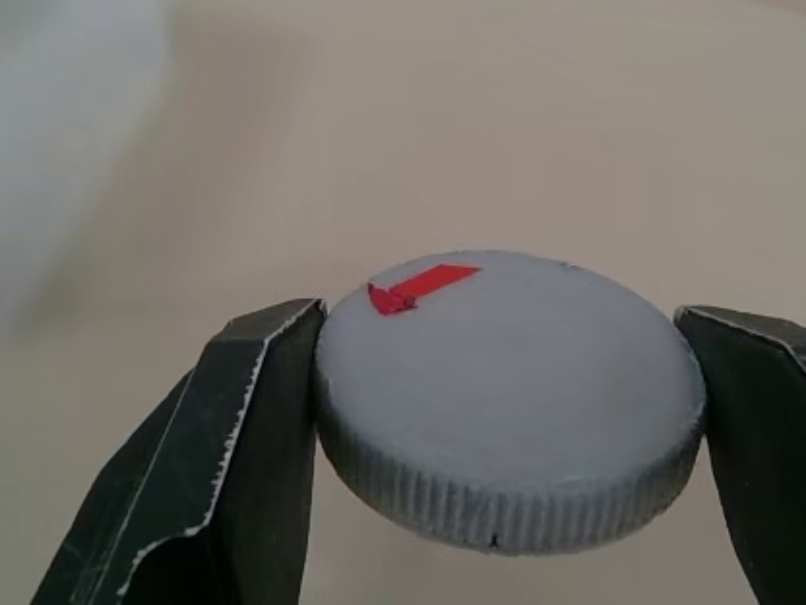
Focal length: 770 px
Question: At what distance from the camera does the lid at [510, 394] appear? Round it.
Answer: about 8 centimeters

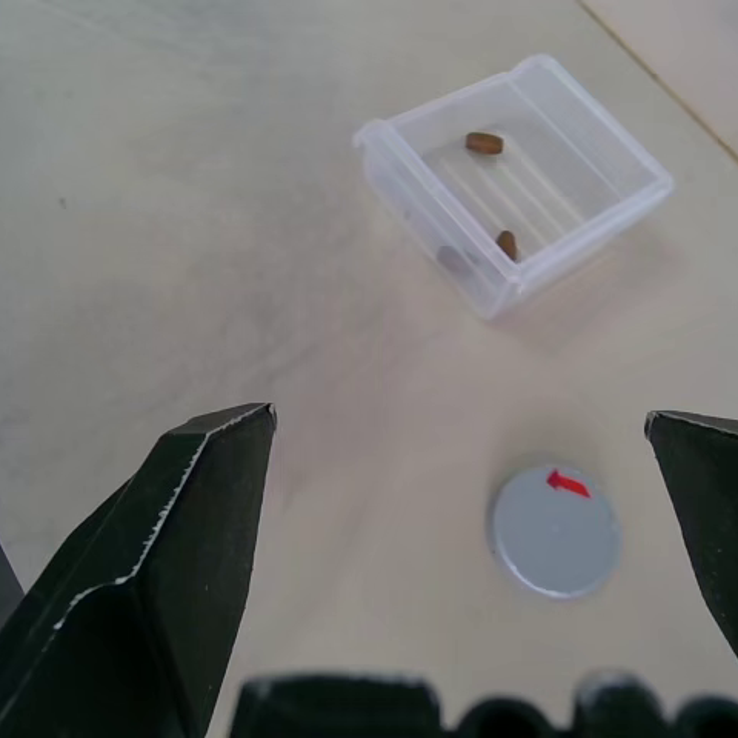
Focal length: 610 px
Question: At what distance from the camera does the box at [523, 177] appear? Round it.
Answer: about 31 centimeters

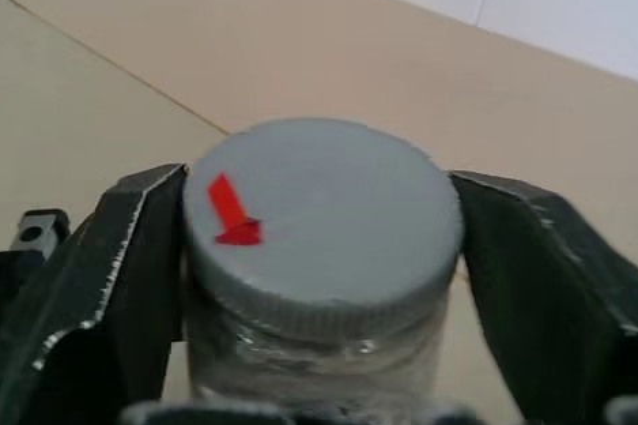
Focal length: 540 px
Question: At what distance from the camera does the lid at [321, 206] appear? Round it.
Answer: about 8 centimeters

